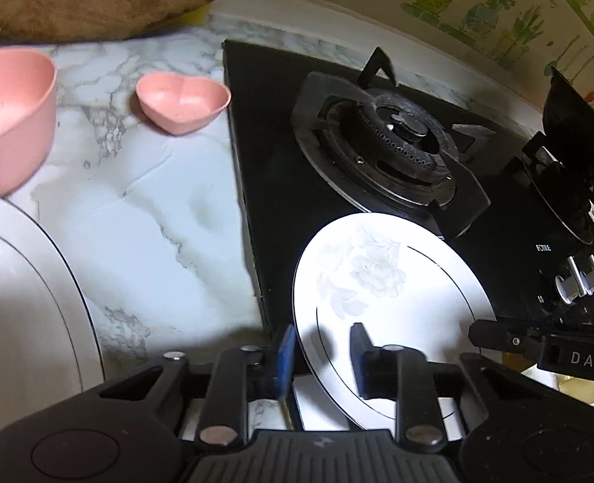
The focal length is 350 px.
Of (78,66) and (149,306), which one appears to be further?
(78,66)

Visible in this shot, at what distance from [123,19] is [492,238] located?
1.450ft

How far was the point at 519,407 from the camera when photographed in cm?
5.8

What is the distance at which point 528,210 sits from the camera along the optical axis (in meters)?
0.400

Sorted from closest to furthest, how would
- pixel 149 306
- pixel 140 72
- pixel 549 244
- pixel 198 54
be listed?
1. pixel 149 306
2. pixel 140 72
3. pixel 198 54
4. pixel 549 244

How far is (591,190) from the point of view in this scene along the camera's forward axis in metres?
0.387

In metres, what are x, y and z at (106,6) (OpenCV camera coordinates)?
(-0.194, -0.231, 0.252)

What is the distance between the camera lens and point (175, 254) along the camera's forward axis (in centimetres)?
19.5

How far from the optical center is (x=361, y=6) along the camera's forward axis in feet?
1.428

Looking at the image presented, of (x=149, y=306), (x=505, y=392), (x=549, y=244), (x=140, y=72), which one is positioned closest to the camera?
(x=505, y=392)

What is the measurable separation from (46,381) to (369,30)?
566 millimetres

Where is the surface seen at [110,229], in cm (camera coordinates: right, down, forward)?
(-11.1, -0.7, 18.7)

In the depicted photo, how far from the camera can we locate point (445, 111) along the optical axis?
471 millimetres

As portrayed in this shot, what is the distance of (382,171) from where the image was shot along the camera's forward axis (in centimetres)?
28.6

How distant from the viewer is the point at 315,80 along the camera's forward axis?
0.242m

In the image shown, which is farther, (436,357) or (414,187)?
(414,187)

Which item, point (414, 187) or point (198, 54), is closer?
point (414, 187)

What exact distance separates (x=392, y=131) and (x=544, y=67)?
62.2cm

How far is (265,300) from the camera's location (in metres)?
0.194

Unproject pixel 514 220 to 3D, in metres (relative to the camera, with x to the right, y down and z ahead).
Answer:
(0.259, -0.026, 0.363)

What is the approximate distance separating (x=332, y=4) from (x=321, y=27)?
1.58 inches

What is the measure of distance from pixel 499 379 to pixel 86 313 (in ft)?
0.487

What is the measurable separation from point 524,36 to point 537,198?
353 mm
